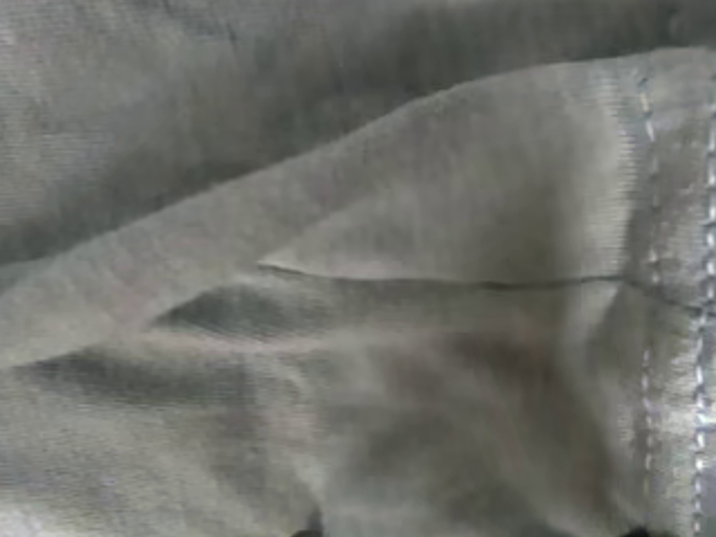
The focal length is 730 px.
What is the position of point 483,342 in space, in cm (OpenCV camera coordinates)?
(1.5, 0.9, 8.3)

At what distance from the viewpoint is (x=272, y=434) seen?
3.65 inches

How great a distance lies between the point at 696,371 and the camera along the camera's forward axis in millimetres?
71

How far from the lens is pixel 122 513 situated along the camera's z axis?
100 mm

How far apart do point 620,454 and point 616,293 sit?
0.063 ft

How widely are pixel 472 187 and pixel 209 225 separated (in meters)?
0.030

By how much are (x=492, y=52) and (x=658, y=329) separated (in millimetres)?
34

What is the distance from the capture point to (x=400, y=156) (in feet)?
0.256

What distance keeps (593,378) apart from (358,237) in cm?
3.1

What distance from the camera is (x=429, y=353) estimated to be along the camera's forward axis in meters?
0.085

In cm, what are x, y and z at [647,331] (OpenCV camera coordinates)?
(3.1, 0.7, 7.5)

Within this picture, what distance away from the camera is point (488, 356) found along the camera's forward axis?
0.275 ft

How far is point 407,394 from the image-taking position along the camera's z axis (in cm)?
8.7

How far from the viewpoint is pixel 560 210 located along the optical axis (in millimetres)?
76

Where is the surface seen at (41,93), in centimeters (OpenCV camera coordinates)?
(-3.4, -1.9, 8.8)

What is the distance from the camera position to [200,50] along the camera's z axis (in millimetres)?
82

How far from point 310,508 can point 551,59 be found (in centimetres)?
6.2

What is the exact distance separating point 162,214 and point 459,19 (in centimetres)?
3.9
